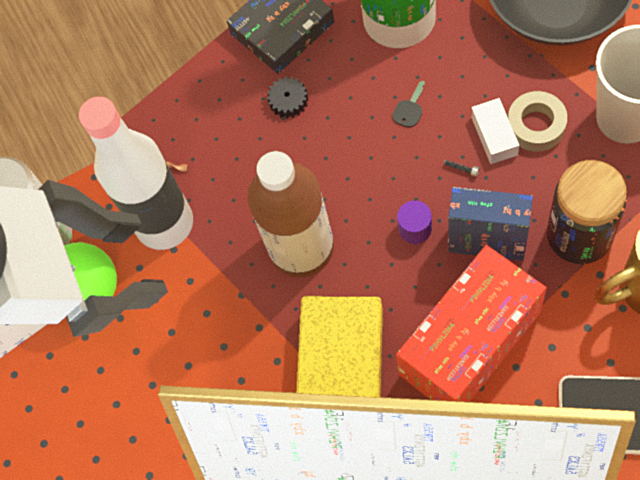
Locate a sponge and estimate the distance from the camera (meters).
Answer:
[340, 346], 1.030 meters

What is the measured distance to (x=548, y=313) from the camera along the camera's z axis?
105.9 centimetres

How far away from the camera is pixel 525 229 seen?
39.64 inches

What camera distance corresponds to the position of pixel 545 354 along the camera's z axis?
1.045 m

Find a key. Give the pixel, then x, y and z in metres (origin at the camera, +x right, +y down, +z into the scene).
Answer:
(409, 109), at (0.090, -0.132, 1.149)

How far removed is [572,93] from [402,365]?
342 mm

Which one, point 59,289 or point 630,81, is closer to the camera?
point 59,289

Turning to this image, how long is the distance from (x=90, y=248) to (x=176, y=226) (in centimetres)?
8.4

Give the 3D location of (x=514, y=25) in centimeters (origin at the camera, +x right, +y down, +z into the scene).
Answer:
(19.7, -21.7, 115.1)

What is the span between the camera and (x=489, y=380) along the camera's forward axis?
104.2 cm

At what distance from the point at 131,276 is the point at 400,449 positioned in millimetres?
366

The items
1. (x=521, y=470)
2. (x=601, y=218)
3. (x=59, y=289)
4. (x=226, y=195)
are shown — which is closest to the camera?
(x=59, y=289)

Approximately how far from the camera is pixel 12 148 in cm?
211.6

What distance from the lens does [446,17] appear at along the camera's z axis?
1187 millimetres

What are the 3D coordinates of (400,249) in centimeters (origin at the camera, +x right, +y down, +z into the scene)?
(7.8, 0.9, 109.8)

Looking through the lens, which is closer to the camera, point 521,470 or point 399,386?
point 521,470

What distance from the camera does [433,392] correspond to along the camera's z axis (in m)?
1.004

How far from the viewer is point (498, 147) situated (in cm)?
110.2

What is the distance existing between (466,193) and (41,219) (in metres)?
0.411
